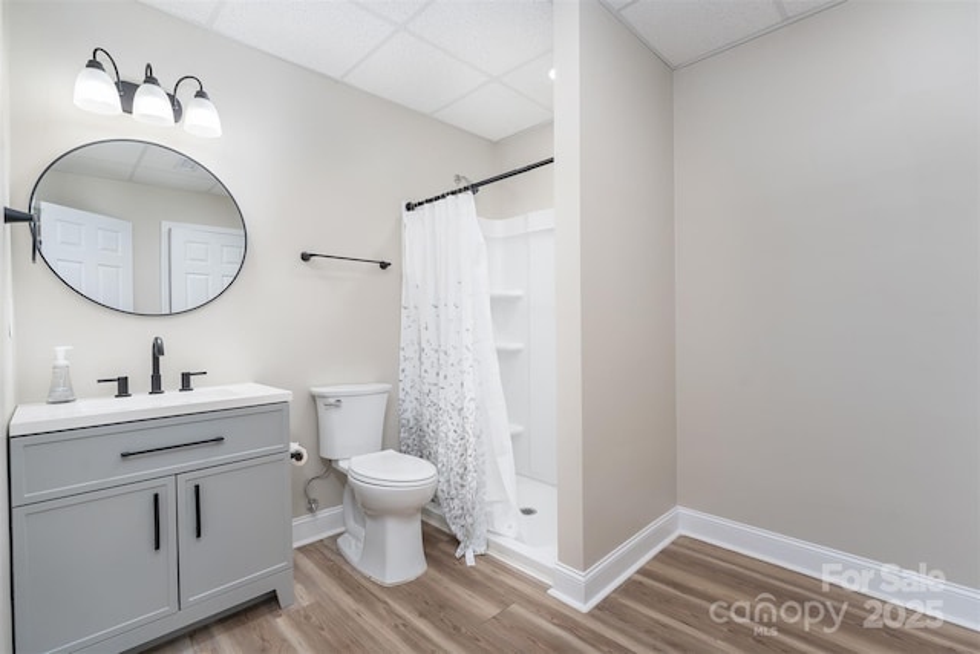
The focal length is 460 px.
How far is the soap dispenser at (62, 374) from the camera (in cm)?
162.7
